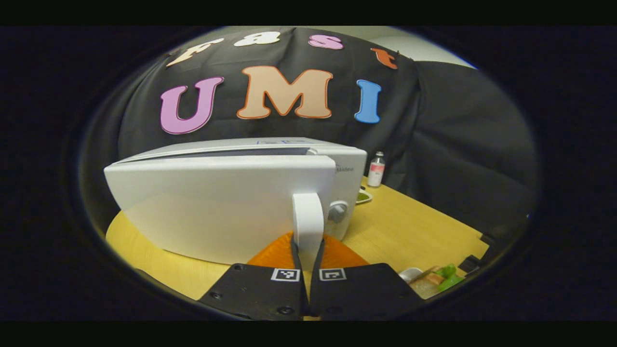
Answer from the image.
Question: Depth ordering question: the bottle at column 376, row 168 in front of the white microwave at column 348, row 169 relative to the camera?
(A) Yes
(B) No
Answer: B

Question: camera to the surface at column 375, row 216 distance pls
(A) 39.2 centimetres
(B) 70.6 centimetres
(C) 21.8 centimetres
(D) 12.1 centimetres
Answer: A

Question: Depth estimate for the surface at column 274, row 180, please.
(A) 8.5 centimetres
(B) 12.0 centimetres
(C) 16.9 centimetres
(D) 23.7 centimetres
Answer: B

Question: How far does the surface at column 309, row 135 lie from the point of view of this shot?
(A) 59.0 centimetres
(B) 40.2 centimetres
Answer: A

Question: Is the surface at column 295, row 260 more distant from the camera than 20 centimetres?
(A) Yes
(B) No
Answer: B

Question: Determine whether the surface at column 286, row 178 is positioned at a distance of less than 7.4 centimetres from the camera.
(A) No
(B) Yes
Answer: A

